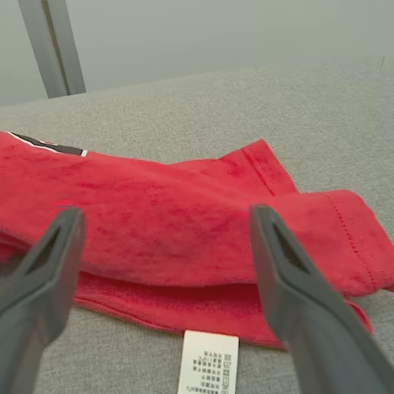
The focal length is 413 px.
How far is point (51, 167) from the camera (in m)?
0.212
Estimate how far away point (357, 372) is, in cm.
6.4
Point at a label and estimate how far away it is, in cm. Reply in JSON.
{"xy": [208, 368], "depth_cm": 18.4}
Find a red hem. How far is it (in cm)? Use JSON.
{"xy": [201, 254], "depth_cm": 20.0}
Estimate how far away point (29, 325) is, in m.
0.075
